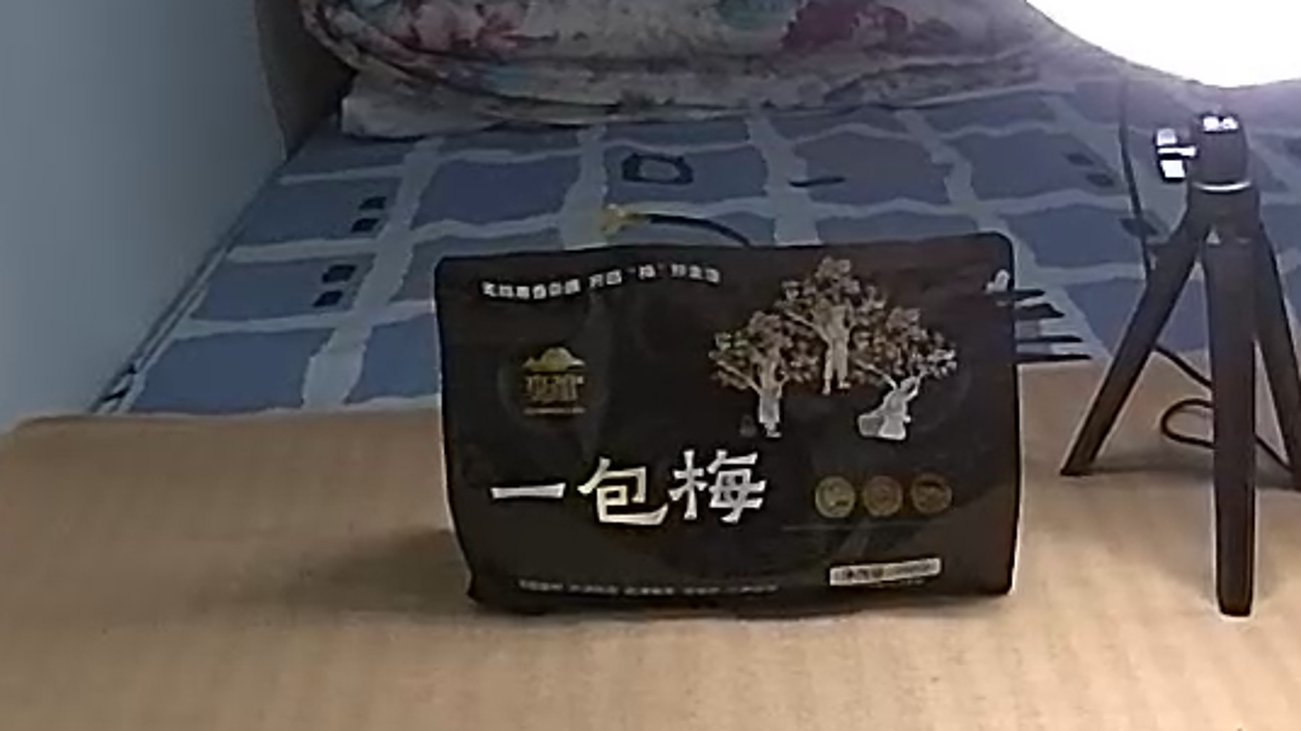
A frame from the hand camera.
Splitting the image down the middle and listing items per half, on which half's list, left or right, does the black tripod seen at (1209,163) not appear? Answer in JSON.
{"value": "left"}

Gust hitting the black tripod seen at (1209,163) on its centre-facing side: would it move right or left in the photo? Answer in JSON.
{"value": "right"}

